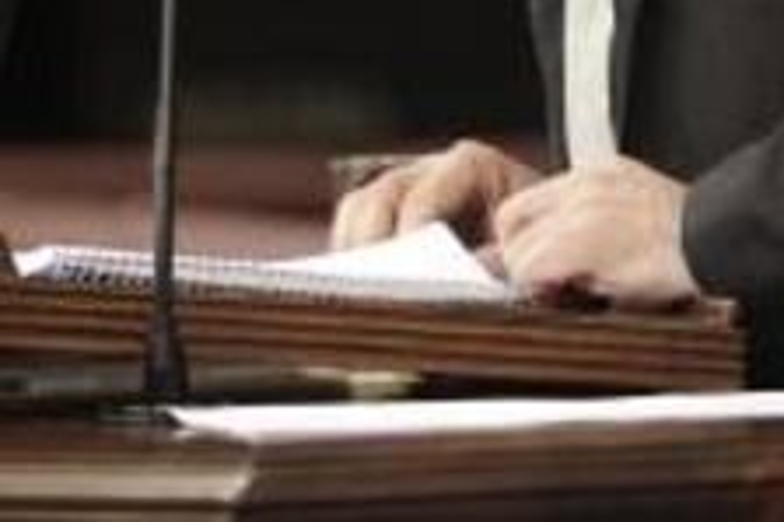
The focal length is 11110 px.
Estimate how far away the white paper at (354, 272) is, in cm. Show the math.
Edge pixels: (12, 256), (497, 278)
Real size: about 22.3 cm
Size in pixels = sqrt((497 - 12)^2 + (278 - 256)^2) = 485 px
Distance = focal length * real size / size in pixels = 11110 * 22.3 / 485 = 510.8 cm
